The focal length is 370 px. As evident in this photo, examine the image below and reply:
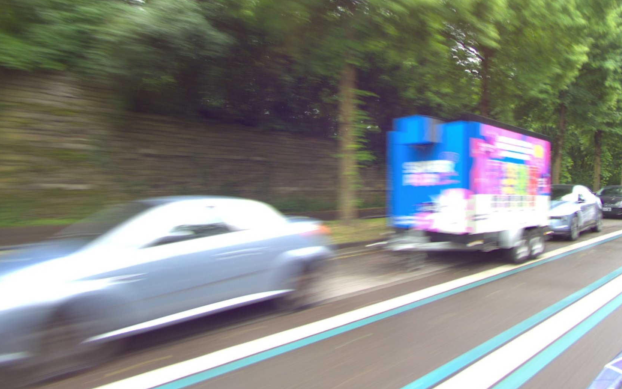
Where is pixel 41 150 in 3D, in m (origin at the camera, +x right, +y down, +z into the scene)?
(-7.23, -1.13, 10.15)

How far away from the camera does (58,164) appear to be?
10336mm

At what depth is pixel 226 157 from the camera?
13.5 m

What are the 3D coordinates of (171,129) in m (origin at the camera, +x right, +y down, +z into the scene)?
(-4.59, -2.08, 12.35)

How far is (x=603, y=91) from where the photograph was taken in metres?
19.9

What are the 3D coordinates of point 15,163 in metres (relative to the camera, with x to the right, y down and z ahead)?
(-7.66, -0.78, 9.82)

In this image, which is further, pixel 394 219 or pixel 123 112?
pixel 123 112

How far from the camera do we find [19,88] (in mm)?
9956

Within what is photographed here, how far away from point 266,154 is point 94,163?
19.2 ft

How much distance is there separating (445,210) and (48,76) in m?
10.9

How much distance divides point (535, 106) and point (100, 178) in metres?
20.7

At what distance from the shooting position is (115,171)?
1122cm

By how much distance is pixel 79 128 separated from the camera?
1068 centimetres

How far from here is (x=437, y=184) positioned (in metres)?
6.90

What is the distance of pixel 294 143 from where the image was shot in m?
15.4

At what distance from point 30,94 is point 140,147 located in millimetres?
2974

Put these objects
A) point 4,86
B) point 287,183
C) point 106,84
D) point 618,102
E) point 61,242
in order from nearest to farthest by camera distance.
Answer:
point 61,242 → point 4,86 → point 106,84 → point 287,183 → point 618,102

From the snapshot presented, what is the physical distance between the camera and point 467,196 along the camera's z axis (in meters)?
6.45

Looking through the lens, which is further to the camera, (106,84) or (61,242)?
(106,84)

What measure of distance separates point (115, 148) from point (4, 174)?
2.65 m

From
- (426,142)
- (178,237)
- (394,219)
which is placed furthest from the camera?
(394,219)

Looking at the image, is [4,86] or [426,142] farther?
[4,86]

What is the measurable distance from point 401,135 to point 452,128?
2.99 ft
